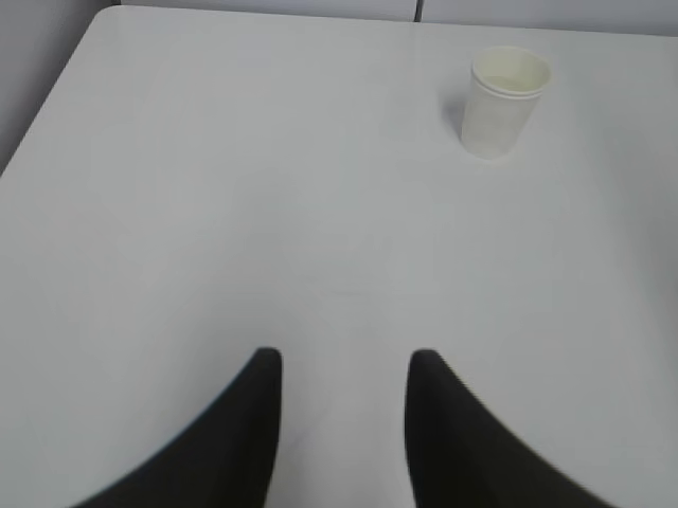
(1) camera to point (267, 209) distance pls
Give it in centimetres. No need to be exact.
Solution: It's roughly 46 cm from the lens.
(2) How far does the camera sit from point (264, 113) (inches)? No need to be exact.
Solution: 21 in, roughly.
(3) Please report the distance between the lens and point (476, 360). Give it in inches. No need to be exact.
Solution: The depth is 15 in.
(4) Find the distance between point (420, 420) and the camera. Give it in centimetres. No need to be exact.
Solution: Point (420, 420) sits about 10 cm away.
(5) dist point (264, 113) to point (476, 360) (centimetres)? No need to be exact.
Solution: Around 33 cm, point to point.
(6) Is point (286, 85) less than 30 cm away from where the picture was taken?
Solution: no
